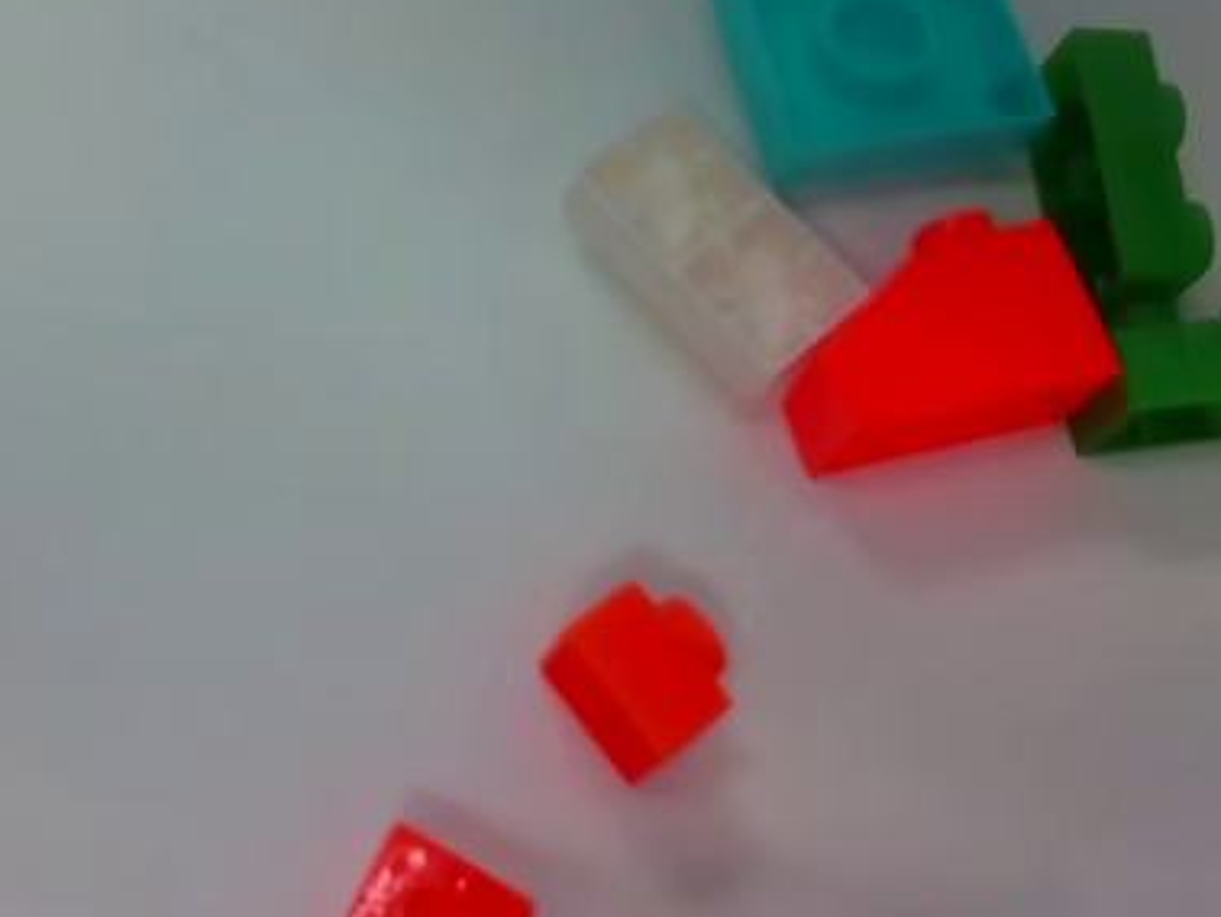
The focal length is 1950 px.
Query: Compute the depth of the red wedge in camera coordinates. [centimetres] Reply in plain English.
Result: 21.1 cm from the camera.
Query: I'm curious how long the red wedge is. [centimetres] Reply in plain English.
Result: My estimate is 3.3 cm.
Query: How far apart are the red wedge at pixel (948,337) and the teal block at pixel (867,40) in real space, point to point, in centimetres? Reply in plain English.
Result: About 3.9 cm, straight-line.
